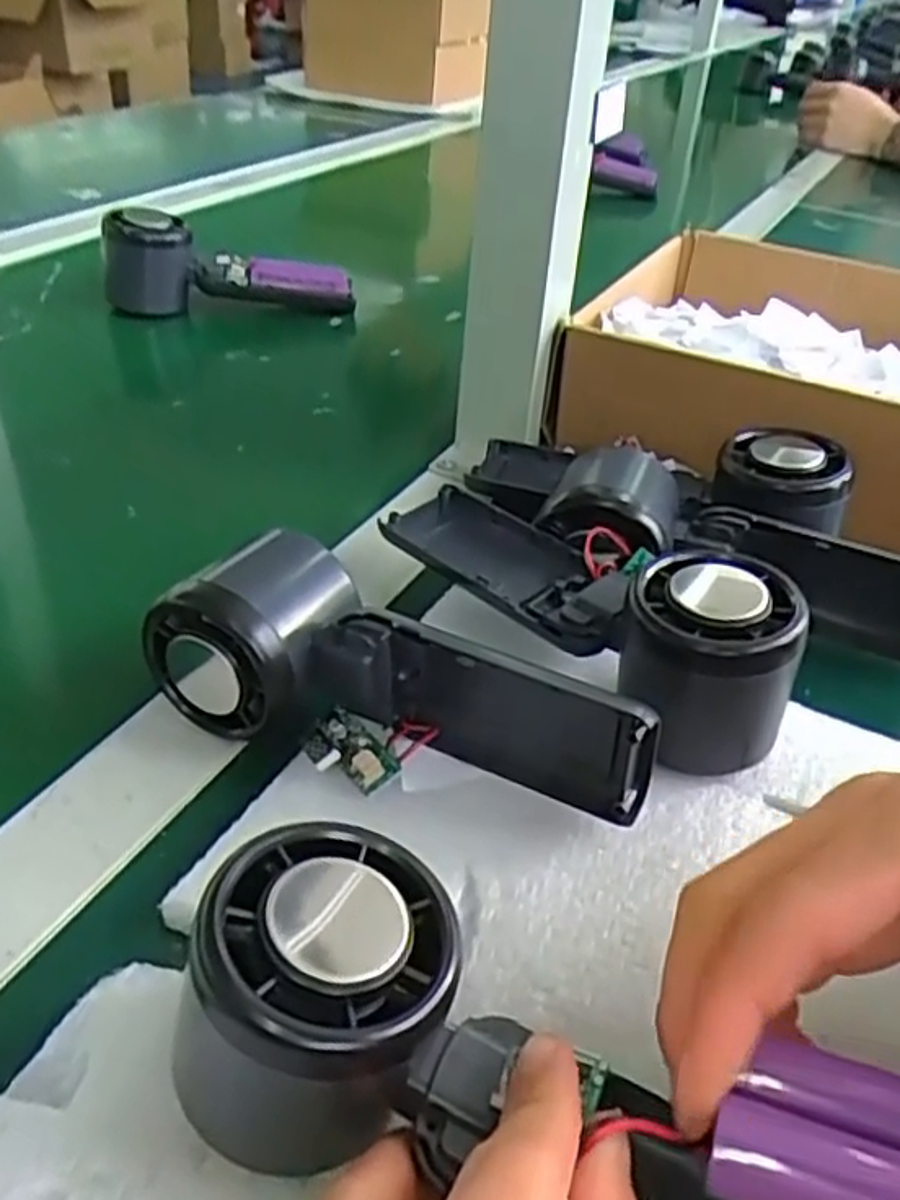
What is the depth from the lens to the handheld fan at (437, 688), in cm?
30.7
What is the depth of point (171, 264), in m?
0.619
